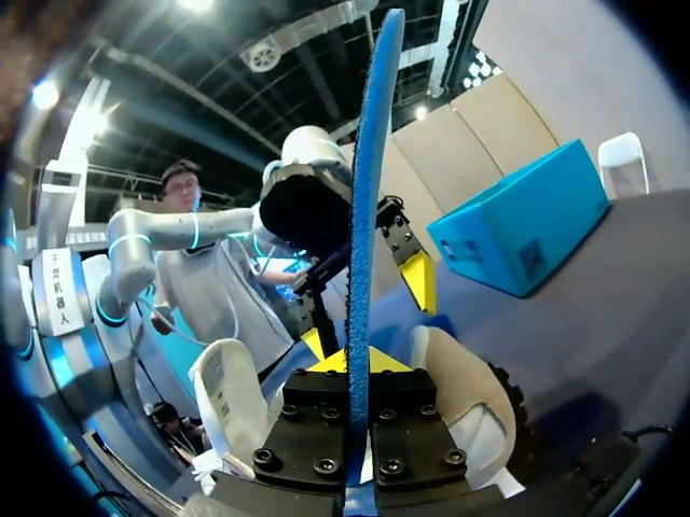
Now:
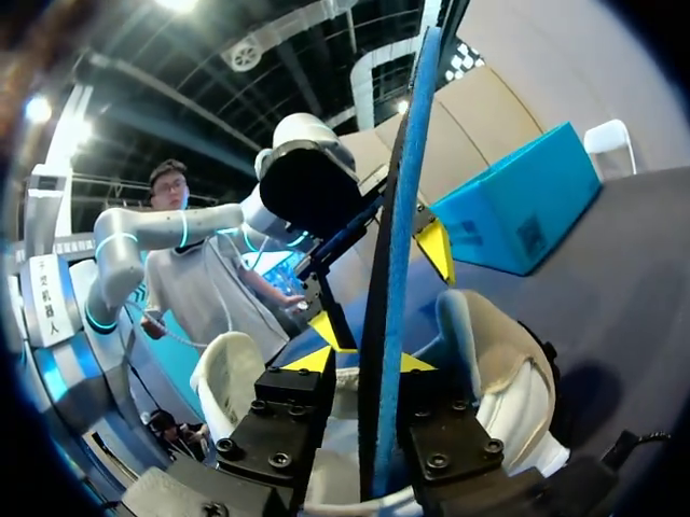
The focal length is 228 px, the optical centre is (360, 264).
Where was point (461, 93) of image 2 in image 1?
[478, 101]
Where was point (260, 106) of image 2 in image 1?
[278, 106]
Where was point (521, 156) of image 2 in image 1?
[526, 176]
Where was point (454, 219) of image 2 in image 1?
[457, 236]
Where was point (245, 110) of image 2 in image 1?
[263, 110]
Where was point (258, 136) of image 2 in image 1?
[275, 136]
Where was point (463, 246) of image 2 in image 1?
[466, 262]
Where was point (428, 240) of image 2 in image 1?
[410, 271]
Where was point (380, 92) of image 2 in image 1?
[398, 97]
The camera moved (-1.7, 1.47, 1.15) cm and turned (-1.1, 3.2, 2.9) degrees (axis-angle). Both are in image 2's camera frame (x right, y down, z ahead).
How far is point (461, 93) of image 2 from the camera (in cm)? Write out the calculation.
Match in image 1: (478, 101)
Lens distortion: too large to triangulate
Depth by eye ~ 174.4 cm
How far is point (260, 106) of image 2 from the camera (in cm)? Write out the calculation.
Match in image 1: (278, 106)
Lens distortion: too large to triangulate
Depth by eye ~ 348.5 cm
